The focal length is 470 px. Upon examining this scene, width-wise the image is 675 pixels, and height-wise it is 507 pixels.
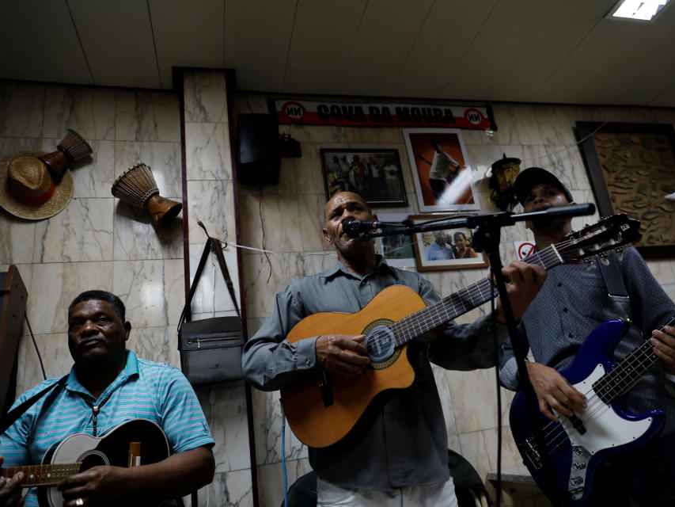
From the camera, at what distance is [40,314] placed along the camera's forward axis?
301cm

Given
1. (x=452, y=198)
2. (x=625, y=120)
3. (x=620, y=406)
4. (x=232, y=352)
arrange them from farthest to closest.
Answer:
1. (x=625, y=120)
2. (x=452, y=198)
3. (x=232, y=352)
4. (x=620, y=406)

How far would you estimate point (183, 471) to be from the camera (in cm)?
174

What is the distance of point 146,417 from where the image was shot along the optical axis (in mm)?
1906

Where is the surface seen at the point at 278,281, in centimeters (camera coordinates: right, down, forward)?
(-43, 20, 338)

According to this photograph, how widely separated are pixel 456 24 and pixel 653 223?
8.19ft

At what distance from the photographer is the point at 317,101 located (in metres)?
3.98

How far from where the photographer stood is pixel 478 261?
3693mm

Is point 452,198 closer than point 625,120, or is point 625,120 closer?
point 452,198

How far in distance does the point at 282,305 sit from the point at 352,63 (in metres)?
2.44

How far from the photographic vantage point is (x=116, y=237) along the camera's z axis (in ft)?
10.8

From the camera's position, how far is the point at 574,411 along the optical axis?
1.74 meters

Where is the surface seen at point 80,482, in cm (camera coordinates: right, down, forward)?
(-84, 75, 155)

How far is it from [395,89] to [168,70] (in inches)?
73.3

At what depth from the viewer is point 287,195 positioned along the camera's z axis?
3.61 meters

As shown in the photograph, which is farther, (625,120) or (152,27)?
(625,120)

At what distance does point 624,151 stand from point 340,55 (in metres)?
2.82

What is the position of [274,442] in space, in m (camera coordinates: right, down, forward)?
(-0.39, 1.19, 2.96)

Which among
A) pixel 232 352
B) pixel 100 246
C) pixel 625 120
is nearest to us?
pixel 232 352

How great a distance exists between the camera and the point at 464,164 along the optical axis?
4.01 metres

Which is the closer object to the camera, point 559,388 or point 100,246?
point 559,388

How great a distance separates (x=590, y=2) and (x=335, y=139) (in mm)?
2147

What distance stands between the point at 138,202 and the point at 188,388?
5.67 ft
